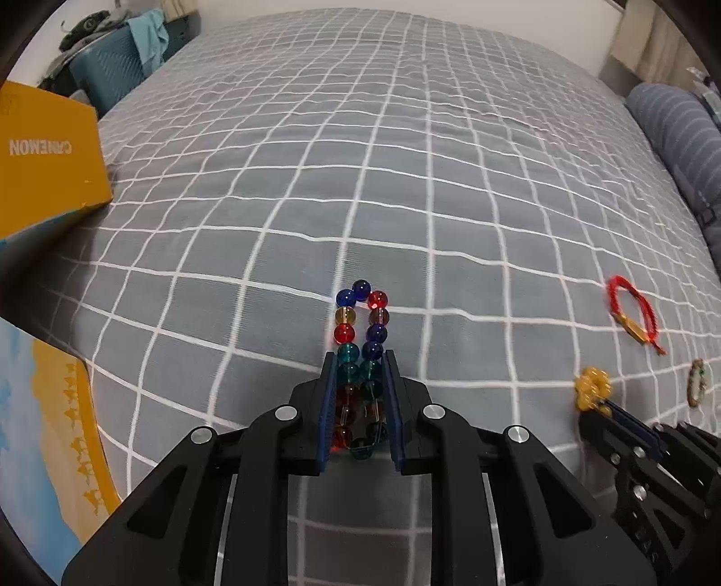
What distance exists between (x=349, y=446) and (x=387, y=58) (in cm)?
55.7

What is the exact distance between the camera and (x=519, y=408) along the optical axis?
11.4 cm

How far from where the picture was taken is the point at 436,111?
260 mm

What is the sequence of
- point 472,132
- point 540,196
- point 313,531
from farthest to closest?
point 472,132
point 540,196
point 313,531

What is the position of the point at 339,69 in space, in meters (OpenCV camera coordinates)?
(-0.029, -0.359, 0.330)

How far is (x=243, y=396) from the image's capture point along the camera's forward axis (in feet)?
0.380

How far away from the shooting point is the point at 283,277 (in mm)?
146

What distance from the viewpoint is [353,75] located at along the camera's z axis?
0.316m

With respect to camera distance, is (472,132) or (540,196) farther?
(472,132)

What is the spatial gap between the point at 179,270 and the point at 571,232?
11.54 inches

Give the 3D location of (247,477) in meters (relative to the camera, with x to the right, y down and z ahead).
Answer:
(-0.026, 0.042, 0.051)

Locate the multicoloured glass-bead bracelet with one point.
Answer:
(360,342)

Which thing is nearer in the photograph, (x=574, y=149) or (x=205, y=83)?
(x=574, y=149)

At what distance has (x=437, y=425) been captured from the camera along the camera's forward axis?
0.070 metres

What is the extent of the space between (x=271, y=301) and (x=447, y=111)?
294mm

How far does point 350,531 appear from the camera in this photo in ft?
0.291

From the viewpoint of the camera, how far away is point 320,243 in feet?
0.517

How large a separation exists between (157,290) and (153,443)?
3.65 inches
